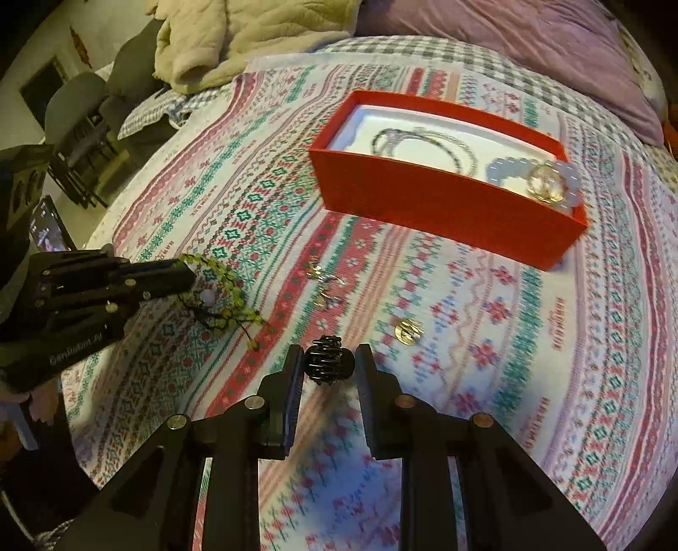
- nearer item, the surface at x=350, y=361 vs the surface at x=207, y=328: The surface at x=350, y=361.
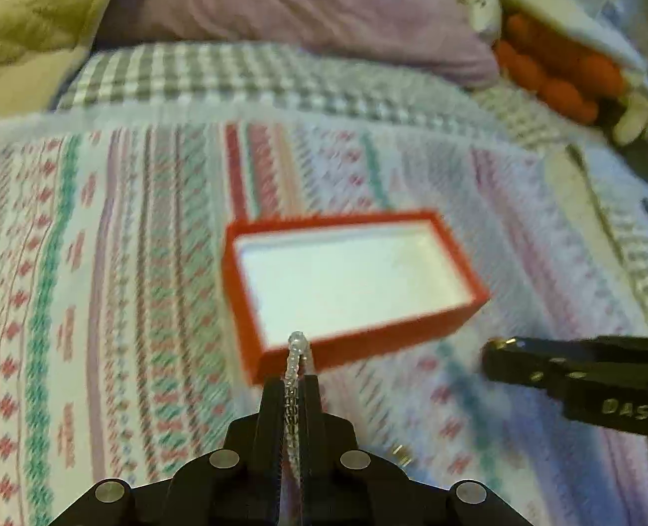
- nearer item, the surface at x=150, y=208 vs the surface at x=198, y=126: The surface at x=150, y=208.
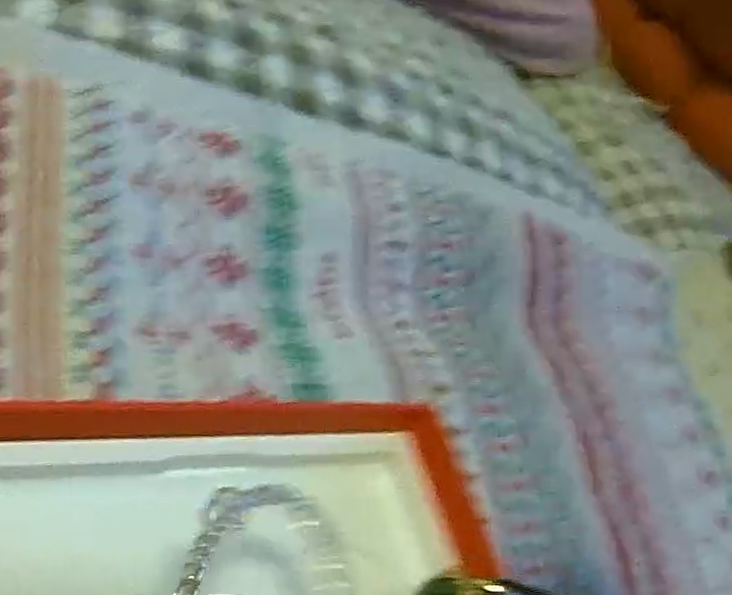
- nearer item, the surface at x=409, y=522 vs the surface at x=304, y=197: The surface at x=409, y=522.
